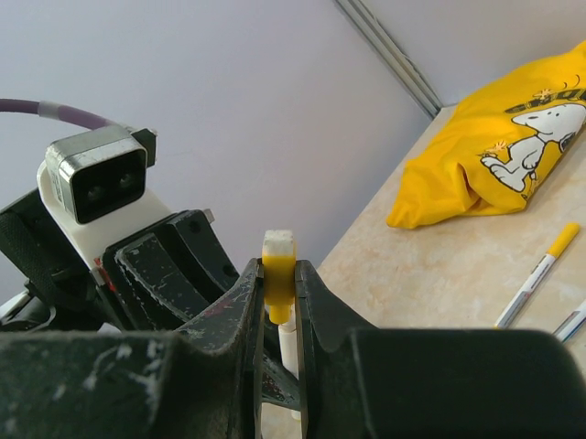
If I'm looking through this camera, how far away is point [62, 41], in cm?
60.3
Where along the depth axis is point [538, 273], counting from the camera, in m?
0.353
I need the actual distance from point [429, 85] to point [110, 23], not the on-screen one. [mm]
660
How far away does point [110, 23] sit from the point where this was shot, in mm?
623
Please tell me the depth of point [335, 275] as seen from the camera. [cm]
65.9
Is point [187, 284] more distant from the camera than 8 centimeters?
yes
